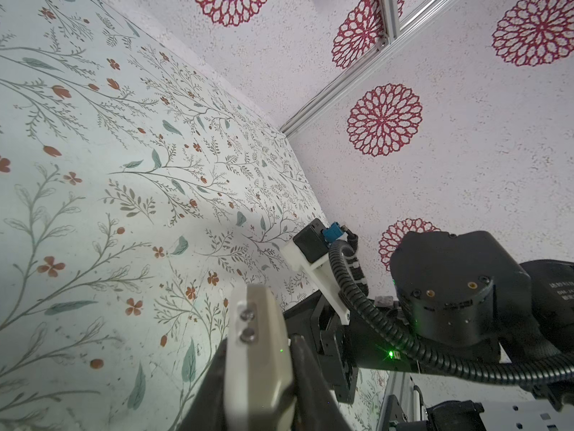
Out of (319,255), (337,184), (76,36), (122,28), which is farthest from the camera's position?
(337,184)

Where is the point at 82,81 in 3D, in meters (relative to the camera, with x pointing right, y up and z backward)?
(-0.226, 0.139, -0.241)

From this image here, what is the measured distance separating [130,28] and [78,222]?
362 millimetres

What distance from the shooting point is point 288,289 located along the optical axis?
39.1cm

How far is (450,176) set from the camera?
0.689 metres

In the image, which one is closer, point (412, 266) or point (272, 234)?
point (412, 266)

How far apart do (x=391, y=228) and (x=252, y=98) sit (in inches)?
21.81

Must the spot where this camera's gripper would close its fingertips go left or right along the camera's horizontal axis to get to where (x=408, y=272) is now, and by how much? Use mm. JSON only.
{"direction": "right", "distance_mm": 93}

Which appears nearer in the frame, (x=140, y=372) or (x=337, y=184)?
(x=140, y=372)

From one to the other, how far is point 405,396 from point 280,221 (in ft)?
1.548

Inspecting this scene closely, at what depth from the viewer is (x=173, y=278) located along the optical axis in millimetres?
225

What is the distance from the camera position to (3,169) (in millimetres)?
150

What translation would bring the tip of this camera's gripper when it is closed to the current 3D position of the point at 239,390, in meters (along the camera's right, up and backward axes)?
(-0.001, 0.011, 0.037)

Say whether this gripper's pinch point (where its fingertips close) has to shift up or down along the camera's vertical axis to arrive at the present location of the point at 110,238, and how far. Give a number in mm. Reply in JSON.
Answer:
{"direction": "up", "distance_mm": 32}

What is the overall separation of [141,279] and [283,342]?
0.181 m

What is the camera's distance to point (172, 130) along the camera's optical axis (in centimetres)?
33.3

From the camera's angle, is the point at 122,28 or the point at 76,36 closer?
the point at 76,36

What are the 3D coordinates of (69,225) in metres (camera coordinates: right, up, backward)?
(-0.170, -0.007, -0.171)

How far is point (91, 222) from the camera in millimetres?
185

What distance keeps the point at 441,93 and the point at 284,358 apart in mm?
841

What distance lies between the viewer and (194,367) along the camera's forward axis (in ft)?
0.669

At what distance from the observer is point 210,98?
49.1 cm

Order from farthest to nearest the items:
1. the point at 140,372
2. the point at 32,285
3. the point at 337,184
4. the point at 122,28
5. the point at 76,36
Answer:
the point at 337,184
the point at 122,28
the point at 76,36
the point at 140,372
the point at 32,285

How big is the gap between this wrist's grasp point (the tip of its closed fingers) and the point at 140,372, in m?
0.135

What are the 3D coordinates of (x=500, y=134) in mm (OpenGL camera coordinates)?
(516, 185, -644)

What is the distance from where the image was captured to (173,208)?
26.7 cm

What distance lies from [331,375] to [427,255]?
0.131 m
